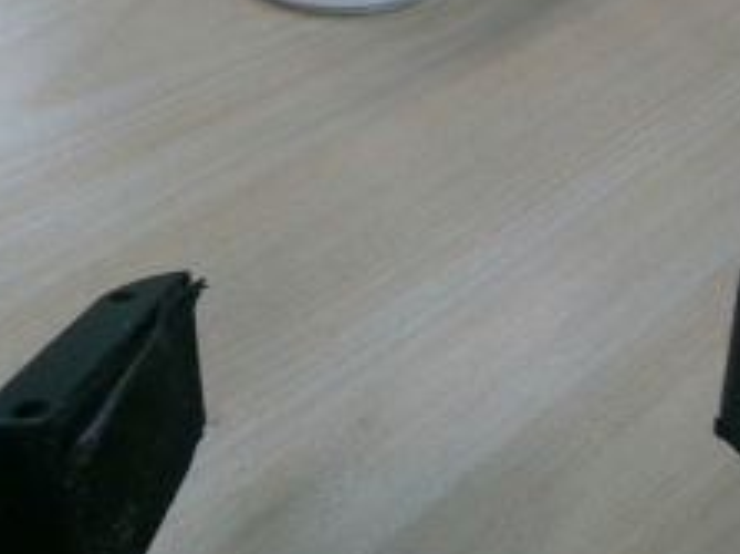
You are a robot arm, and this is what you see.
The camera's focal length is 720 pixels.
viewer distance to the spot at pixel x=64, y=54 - 184 mm
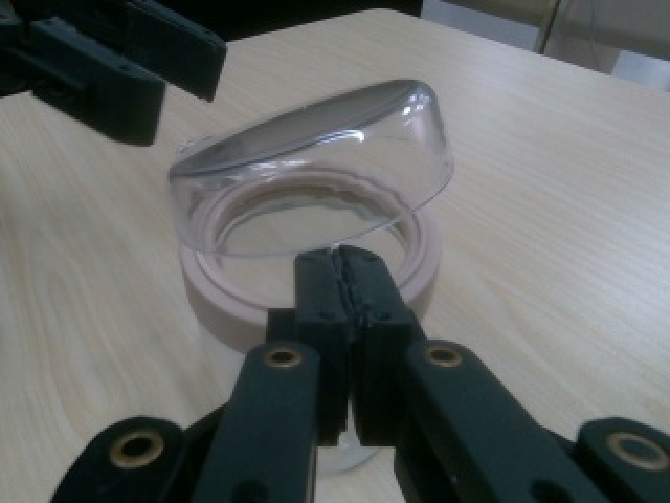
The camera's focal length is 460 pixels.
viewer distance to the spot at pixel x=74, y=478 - 48 mm
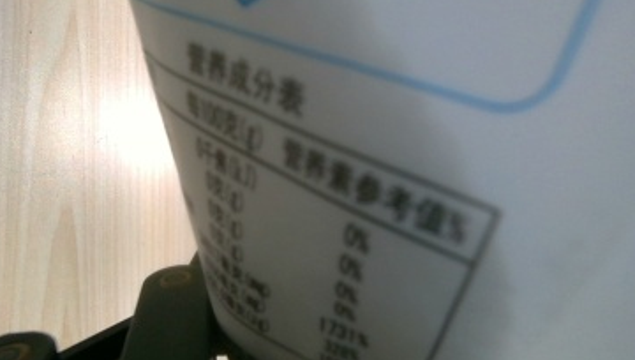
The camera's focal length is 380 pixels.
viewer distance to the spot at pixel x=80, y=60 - 171 mm
